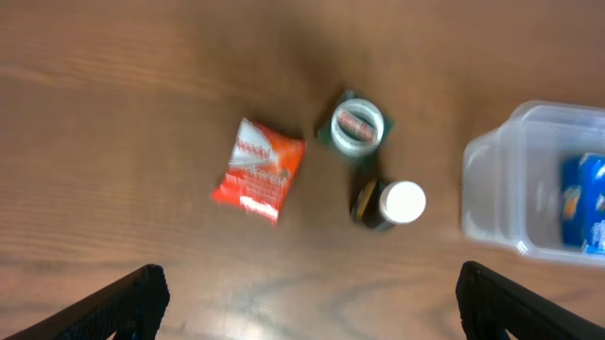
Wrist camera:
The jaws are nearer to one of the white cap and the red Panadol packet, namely the white cap.
